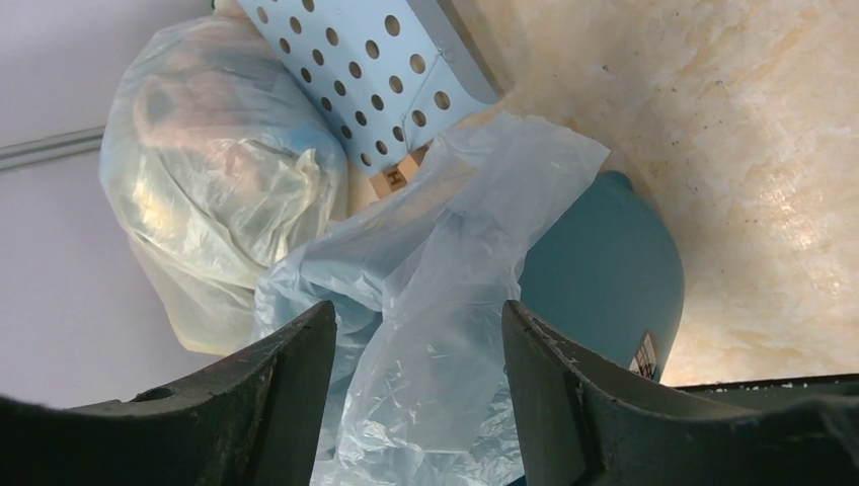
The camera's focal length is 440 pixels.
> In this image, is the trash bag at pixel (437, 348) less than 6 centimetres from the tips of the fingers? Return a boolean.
true
